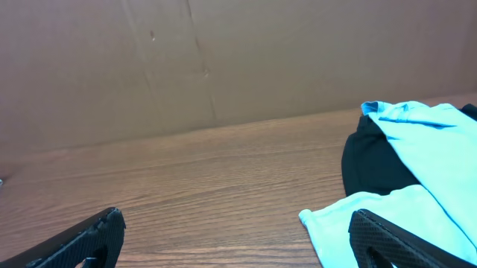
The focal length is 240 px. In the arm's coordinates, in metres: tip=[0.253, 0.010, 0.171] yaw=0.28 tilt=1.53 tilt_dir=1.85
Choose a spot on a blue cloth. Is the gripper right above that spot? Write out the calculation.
Blue cloth: pixel (410, 208)
Going straight down, the gripper lands: below the picture
Gap right in the picture ≈ 0.185 m
Gap up in the picture ≈ 0.153 m
Picture right, in the arm's axes = (cos(yaw), sin(yaw)) = (cos(0.28), sin(0.28)) = (0.961, 0.276)
Picture up, in the arm's axes = (-sin(yaw), cos(yaw)) = (-0.276, 0.961)
Move = gap right × picture right + gap up × picture up = 0.185 × (0.961, 0.276) + 0.153 × (-0.276, 0.961) = (0.136, 0.198) m
Goal = tip + move = (0.253, 0.010) + (0.136, 0.198) = (0.389, 0.208) m
Length of the move = √(0.136² + 0.198²) = 0.240 m
Lined up (within 0.02 m)? 0.240 ≥ 0.02, so no
